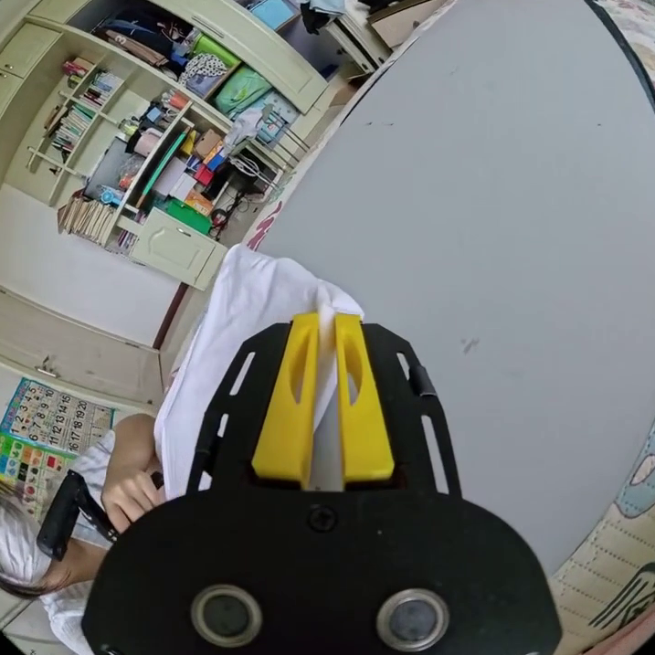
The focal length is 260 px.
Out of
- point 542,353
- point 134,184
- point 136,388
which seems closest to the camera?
point 542,353

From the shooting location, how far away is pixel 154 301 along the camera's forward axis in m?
2.456

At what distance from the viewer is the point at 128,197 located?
1.474 meters

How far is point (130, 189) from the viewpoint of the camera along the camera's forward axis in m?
1.440

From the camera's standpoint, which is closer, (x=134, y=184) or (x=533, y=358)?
(x=533, y=358)

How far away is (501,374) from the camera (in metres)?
0.128

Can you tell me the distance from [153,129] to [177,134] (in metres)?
0.220

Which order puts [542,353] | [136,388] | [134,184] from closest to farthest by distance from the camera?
[542,353] → [134,184] → [136,388]

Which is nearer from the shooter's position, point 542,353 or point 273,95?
point 542,353

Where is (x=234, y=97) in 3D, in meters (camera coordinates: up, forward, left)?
(1.850, 1.500, 0.756)

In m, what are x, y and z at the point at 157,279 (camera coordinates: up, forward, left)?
(0.497, 2.372, 1.809)

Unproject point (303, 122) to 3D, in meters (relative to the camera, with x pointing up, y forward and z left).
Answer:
(1.782, 1.829, 0.209)

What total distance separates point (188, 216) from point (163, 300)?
107.9 cm

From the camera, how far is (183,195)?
1894 mm

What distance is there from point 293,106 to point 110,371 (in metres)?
2.943

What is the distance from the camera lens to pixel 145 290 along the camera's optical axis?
7.667 ft

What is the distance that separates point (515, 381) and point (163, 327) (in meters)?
3.199

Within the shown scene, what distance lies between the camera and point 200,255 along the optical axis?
199.5cm

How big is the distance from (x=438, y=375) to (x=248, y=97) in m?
2.436

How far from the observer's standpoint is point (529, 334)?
12.1 cm

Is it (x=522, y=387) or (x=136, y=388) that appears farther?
(x=136, y=388)

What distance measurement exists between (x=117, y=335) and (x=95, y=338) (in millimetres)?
289

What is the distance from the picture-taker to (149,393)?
6.855 feet
